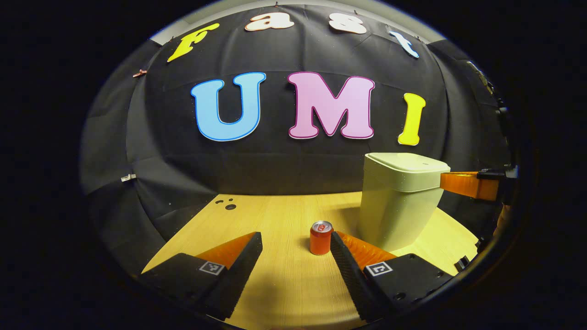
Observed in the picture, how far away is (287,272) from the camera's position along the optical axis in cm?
29.4

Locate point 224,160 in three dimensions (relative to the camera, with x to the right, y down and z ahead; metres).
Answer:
(-0.316, -0.039, 0.603)

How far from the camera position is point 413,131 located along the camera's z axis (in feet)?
1.74

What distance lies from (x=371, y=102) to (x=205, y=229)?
88.8 centimetres

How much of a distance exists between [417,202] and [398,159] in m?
0.12

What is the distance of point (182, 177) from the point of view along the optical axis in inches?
24.23

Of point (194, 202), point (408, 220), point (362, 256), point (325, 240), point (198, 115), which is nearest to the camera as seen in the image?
point (362, 256)

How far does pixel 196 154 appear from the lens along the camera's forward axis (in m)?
0.58

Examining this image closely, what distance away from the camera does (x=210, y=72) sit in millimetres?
431

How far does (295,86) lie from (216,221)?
0.69 metres

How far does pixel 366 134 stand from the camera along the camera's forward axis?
54.9 cm

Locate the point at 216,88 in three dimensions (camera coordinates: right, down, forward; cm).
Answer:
(-32.9, -38.1, 46.6)

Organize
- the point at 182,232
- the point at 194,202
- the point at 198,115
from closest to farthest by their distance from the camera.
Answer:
the point at 182,232 < the point at 198,115 < the point at 194,202

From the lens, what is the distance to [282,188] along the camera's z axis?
67.9cm

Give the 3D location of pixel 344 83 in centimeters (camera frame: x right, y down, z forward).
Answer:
(20.2, -38.8, 47.4)

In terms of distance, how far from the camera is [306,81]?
1.571ft

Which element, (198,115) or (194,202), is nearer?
(198,115)

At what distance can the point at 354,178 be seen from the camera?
25.38 inches

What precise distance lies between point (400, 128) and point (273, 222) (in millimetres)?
731

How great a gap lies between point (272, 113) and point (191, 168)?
0.50 m

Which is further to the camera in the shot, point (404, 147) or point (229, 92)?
point (404, 147)

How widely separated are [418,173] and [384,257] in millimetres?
207

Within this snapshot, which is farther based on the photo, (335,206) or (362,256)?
(335,206)
